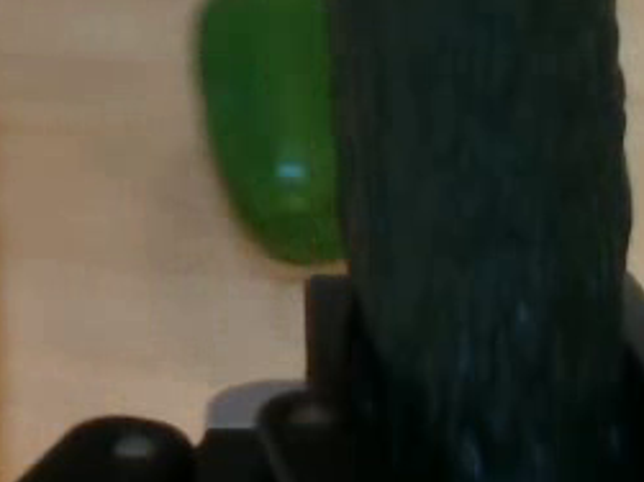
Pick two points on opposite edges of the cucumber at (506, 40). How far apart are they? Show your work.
True size: about 2.7 cm
Edge pixels: (332, 45), (616, 37)
Size in the image = sqrt((616 - 332)^2 + (45 - 37)^2) = 284 px
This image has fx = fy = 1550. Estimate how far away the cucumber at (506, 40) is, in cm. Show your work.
Distance from the camera = focal length * true size / size in the image = 1550 * 2.7 / 284 = 14.7 cm
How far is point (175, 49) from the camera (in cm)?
52.8
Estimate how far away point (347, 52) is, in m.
0.15
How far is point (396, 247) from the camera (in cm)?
14.9
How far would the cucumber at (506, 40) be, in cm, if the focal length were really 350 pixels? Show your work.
Distance from the camera = focal length * true size / size in the image = 350 * 2.7 / 284 = 3.3 cm
